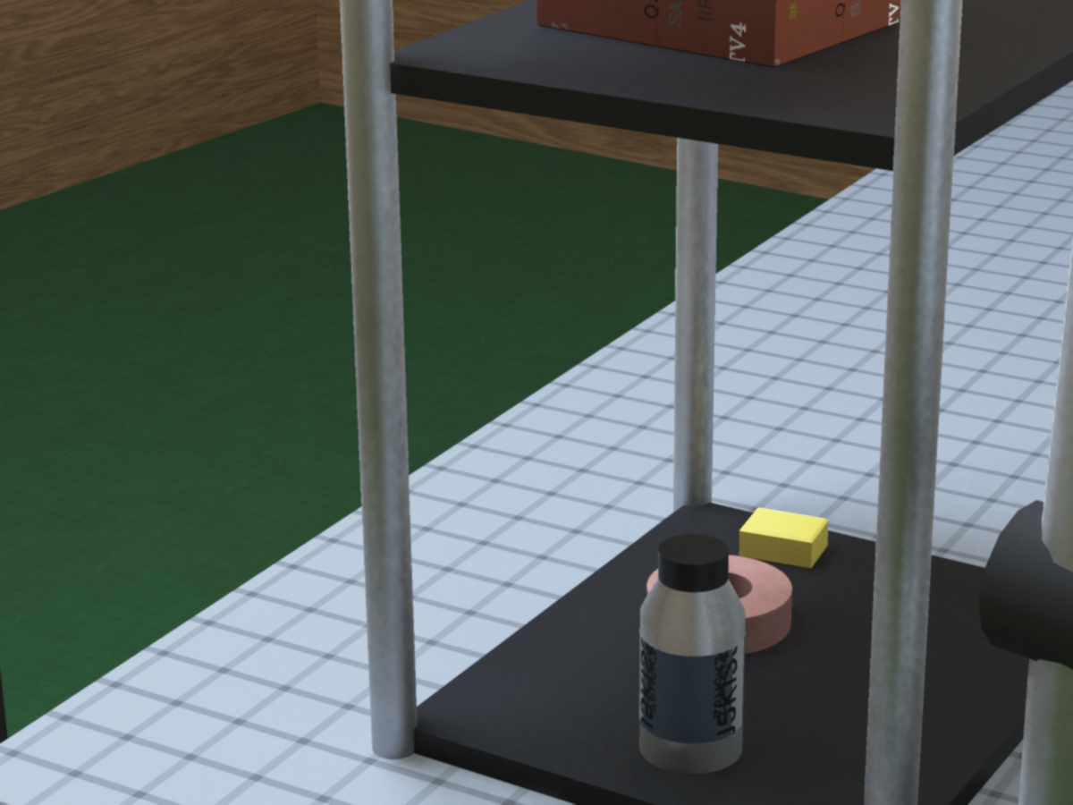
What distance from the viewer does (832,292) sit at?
1646mm

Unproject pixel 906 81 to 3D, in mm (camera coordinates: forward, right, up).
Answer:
(837, 128, 111)

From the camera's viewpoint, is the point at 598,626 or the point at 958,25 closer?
the point at 958,25

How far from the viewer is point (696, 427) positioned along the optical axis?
1279 millimetres

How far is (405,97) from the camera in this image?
5556 millimetres

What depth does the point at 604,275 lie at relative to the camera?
4542 mm

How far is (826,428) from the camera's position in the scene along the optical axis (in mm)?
1425

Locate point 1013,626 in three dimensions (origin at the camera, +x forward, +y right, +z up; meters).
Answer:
(0.813, 0.161, -0.075)

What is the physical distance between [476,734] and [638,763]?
0.249ft

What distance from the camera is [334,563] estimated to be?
1.265 meters

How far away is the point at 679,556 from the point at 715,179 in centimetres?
28.1

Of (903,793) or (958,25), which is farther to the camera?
(903,793)

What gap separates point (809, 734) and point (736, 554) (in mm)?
185

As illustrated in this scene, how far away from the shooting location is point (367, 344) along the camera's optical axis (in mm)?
1006

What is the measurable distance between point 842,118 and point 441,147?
14.793 feet

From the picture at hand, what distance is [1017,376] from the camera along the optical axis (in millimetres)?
1499

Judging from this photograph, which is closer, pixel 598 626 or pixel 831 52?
pixel 831 52
